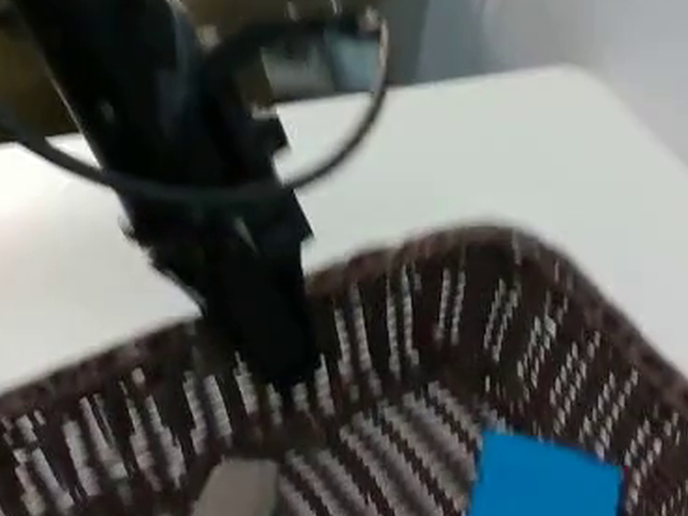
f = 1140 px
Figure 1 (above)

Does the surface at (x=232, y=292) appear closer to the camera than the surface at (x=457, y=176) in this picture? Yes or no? Yes.
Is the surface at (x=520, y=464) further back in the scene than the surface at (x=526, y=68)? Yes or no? No.
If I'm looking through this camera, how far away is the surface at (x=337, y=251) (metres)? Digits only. 0.818
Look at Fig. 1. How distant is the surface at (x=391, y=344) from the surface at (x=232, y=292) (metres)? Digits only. 0.102
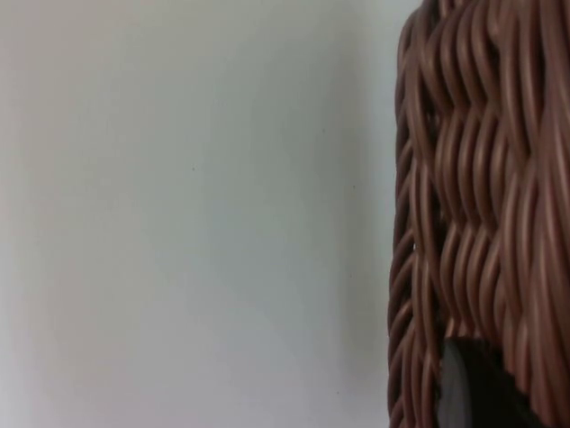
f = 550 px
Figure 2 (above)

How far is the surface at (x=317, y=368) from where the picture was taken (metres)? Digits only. 0.349
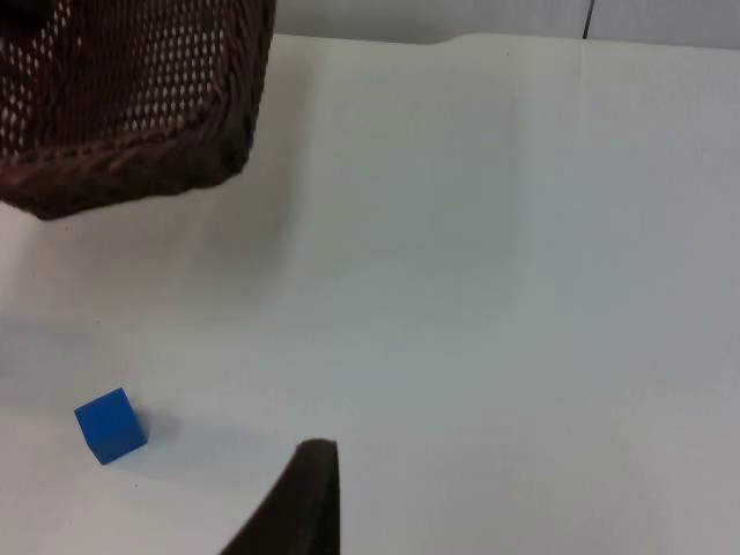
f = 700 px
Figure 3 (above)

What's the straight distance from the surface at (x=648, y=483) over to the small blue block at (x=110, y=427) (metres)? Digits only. 0.309
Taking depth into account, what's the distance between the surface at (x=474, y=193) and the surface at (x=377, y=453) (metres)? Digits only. 0.246
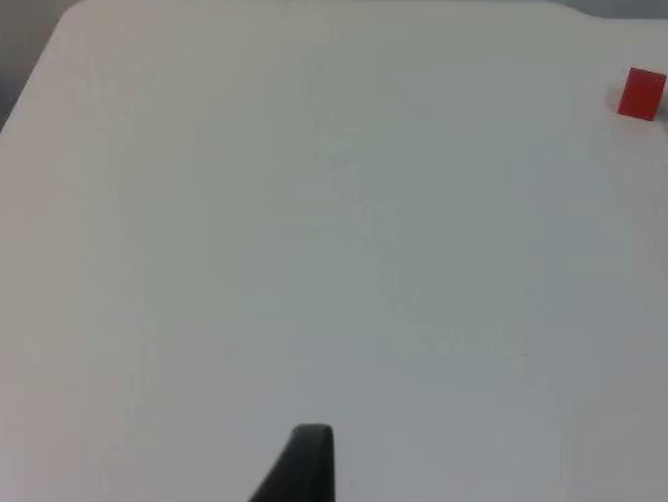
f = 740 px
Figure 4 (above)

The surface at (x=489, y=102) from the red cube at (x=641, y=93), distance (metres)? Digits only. 0.122
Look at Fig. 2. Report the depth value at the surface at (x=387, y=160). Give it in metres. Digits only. 0.383
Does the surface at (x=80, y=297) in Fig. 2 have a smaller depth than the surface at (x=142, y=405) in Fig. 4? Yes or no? Yes.
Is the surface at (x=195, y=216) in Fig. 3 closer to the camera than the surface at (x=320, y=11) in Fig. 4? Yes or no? Yes.
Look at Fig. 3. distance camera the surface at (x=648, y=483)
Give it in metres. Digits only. 0.407
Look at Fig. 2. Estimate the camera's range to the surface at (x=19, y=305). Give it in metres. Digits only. 0.273
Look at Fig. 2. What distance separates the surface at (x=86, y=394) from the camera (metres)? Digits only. 0.286
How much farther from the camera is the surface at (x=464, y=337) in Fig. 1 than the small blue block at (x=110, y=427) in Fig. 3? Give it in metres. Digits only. 0.117
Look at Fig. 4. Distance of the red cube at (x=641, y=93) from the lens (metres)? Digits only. 0.605
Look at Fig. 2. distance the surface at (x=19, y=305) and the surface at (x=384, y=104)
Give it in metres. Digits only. 0.258
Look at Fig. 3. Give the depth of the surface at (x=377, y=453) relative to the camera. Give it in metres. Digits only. 0.423
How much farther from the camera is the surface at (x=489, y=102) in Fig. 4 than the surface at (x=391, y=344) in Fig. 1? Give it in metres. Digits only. 0.130
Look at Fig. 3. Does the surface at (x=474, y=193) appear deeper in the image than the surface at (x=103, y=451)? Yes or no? Yes.
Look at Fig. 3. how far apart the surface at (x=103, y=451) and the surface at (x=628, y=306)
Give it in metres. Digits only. 0.353
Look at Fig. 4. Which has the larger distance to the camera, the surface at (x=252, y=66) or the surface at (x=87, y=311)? surface at (x=252, y=66)
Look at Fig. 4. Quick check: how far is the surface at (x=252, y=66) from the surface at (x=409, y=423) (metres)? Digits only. 0.380
